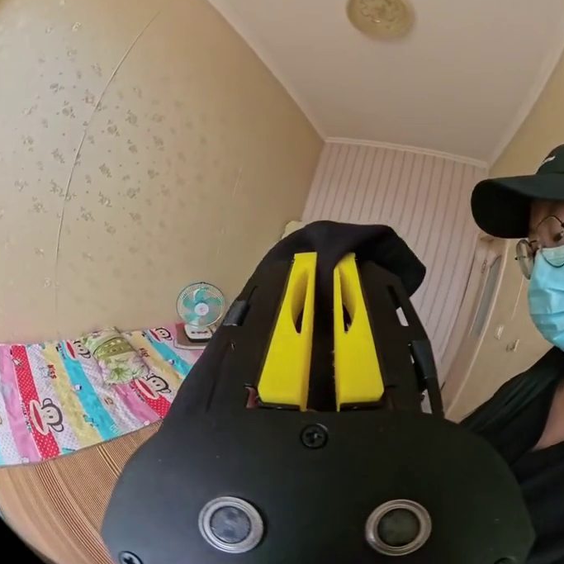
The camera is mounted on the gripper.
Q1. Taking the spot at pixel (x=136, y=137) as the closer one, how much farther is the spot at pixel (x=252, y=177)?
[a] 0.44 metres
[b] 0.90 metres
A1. b

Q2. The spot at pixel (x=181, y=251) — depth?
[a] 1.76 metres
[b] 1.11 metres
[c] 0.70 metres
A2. a

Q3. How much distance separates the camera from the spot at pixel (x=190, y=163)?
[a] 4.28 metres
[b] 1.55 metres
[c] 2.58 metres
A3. b

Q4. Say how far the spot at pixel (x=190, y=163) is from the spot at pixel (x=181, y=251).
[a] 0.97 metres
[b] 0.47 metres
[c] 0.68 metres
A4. c

